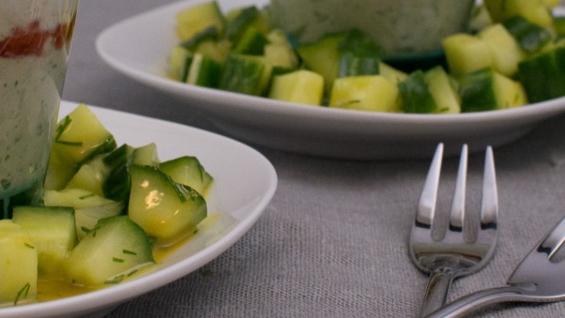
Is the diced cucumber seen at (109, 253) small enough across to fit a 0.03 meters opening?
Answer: yes
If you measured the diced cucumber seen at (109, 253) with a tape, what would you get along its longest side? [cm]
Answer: 2.1 centimeters
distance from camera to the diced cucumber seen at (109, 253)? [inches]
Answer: 16.9 inches
